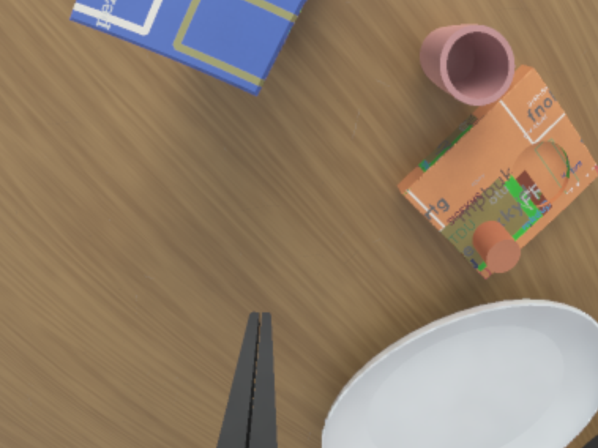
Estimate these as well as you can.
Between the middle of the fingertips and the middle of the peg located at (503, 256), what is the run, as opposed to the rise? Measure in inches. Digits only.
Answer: 4.5
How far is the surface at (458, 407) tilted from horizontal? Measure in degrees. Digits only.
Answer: 0
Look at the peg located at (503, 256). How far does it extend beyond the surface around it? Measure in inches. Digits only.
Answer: 0.8
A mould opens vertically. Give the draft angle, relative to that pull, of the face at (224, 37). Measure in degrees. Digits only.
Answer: 90
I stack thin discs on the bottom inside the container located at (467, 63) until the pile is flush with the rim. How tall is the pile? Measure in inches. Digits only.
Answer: 1.3
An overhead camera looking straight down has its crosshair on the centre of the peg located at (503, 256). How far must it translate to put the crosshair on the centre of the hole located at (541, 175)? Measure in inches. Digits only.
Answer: 1.7
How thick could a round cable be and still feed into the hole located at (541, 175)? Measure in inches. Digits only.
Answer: 1.5
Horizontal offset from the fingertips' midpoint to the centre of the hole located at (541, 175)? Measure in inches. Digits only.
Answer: 5.5
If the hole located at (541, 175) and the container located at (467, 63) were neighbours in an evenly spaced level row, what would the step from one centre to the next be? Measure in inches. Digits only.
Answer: 3.0
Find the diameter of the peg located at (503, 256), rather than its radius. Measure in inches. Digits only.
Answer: 0.8
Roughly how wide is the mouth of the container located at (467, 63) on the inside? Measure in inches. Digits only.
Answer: 1.1
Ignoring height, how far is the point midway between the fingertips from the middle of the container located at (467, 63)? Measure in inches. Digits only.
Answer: 4.3
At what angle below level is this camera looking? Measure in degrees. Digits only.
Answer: 64
